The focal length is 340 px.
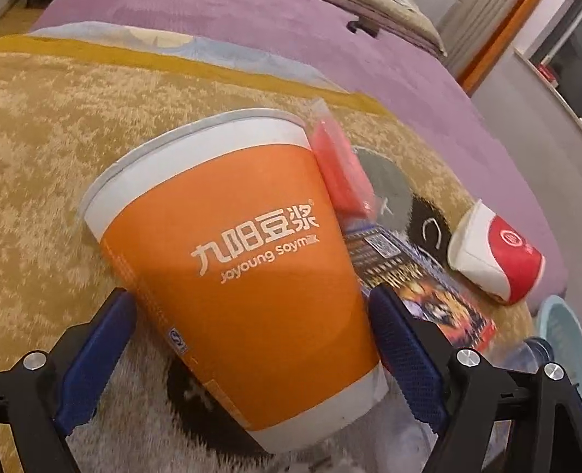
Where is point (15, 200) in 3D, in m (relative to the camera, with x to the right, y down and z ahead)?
(-0.116, -0.012, 0.107)

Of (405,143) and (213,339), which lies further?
(405,143)

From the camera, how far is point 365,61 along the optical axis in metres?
0.908

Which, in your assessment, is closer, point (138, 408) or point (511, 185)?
point (138, 408)

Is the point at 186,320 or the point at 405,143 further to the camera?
the point at 405,143

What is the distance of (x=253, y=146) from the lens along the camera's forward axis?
0.097 metres

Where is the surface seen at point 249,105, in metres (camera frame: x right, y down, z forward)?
(-0.026, -0.083, 0.202)

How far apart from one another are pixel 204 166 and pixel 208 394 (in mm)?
85

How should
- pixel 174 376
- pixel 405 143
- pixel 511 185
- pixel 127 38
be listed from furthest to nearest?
pixel 511 185, pixel 405 143, pixel 127 38, pixel 174 376

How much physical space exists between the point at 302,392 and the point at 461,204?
23.3cm

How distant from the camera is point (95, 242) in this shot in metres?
0.121

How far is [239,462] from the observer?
0.358 ft

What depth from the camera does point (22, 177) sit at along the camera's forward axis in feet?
0.366

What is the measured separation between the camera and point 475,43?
175.8cm

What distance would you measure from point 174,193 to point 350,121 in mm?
184

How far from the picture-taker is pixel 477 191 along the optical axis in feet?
2.609

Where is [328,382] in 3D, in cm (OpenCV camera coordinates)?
(1.2, 4.5, 9.6)

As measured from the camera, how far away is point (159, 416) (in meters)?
0.105

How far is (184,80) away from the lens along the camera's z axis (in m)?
0.190

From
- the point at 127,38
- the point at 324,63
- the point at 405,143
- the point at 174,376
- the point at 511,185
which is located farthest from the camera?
the point at 511,185

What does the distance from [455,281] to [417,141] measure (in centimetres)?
13.2

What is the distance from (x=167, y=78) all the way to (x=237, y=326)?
167 mm

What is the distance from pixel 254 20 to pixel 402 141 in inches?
27.27
